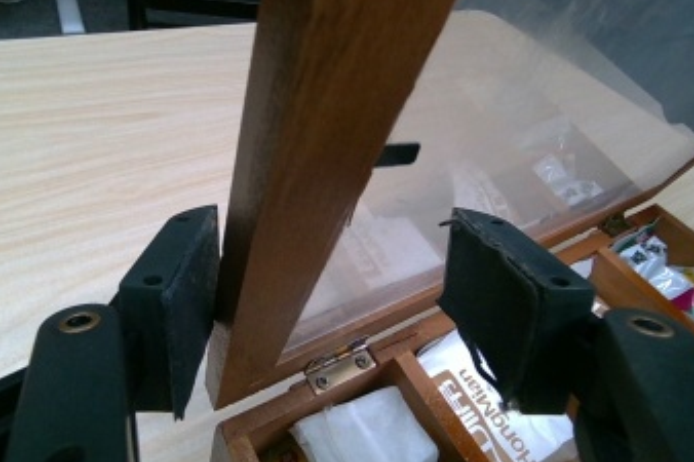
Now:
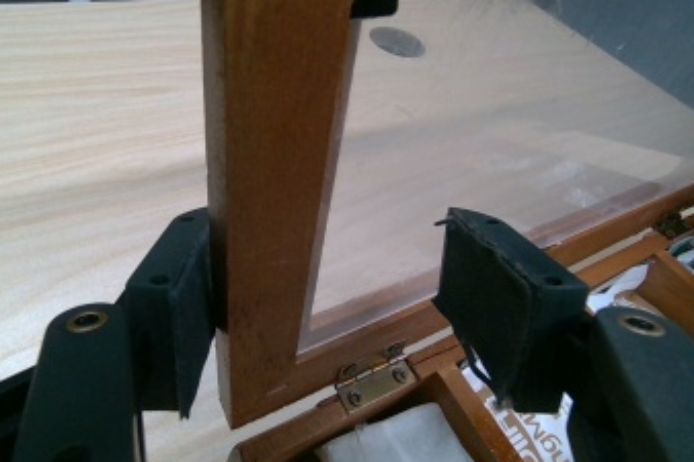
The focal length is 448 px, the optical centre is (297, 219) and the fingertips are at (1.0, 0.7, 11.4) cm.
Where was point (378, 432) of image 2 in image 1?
[344, 411]
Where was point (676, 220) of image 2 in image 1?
[619, 220]
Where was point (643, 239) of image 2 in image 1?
[588, 237]
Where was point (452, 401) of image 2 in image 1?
[408, 383]
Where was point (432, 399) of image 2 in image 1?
[392, 383]
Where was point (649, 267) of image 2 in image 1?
[593, 263]
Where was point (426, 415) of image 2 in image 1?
[386, 397]
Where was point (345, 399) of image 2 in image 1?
[314, 383]
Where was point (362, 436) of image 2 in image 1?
[329, 415]
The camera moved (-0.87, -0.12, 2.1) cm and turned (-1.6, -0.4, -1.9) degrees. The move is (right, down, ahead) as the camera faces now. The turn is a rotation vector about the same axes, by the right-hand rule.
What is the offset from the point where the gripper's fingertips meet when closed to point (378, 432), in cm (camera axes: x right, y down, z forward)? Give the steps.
In image 1: (344, 411)
Lens distortion: small
With the camera's turn undone = (344, 411) rotated by (1.6, 0.4, 1.9) degrees = (340, 398)
Parallax in x = 340 - 378 = -38 px
Pixels from centre = 340 - 297 = 43 px
Depth = (focal length * move right - pixels from centre * move ahead) / parallax = (448 * (-0.87) - 43 * 2.1) / (-38) = (-389.76 - 90.3) / (-38) = -480.06 / (-38) = 12.6 cm
Right of the camera = (x - centre x) * depth / focal length = (378 - 297) * 12.6 / 448 = 2.3 cm
Down from the camera = (y - centre y) * depth / focal length = (432 - 219) * 12.6 / 448 = 6.0 cm
Offset = (right, down, depth) - fingertips = (2.3, 6.0, 12.6) - (1.0, 0.7, 11.4) = (1.3, 5.3, 1.2) cm
If I closed now, would that point be between the fingertips? no
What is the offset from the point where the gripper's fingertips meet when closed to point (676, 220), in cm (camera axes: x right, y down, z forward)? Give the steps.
In image 1: (619, 220)
Lens distortion: small
With the camera's turn undone = (619, 220) rotated by (1.6, 0.4, 1.9) degrees = (624, 218)
Parallax in x = 624 - 676 = -52 px
Pixels from centre = 624 - 297 = 327 px
Depth = (focal length * move right - pixels from centre * move ahead) / parallax = (448 * (-0.87) - 327 * 2.1) / (-52) = (-389.76 - 686.7) / (-52) = -1076.46 / (-52) = 20.7 cm
Right of the camera ≈ 17.7 cm
Down from the camera ≈ 0.0 cm
Offset = (right, down, depth) - fingertips = (17.7, 0.0, 20.7) - (1.0, 0.7, 11.4) = (16.7, -0.7, 9.3) cm
If I closed now, would that point be between the fingertips? no
